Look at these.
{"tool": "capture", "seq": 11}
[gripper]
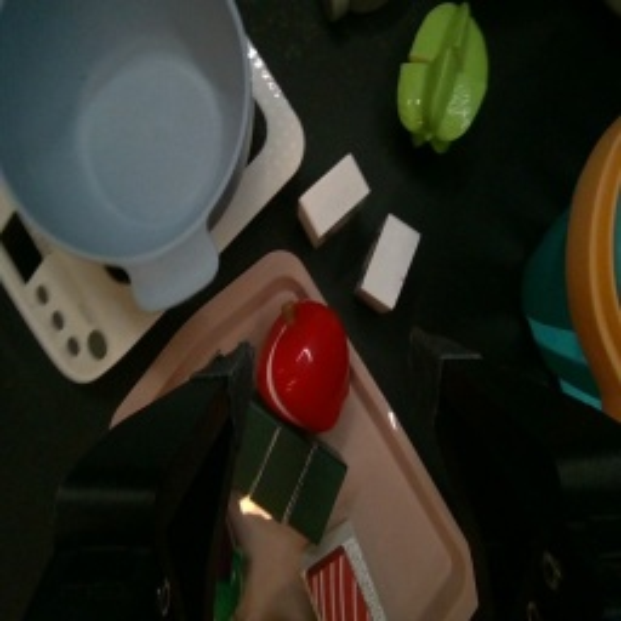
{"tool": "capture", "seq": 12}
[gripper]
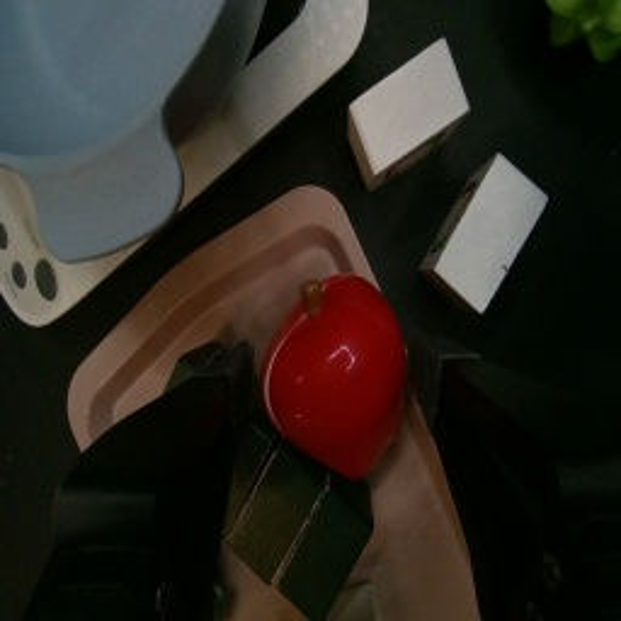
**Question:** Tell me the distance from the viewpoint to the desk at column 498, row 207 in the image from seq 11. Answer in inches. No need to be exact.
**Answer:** That's 10 inches.

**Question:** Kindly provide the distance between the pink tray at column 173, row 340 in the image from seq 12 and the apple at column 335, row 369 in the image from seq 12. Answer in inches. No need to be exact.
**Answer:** Best guess: 4 inches.

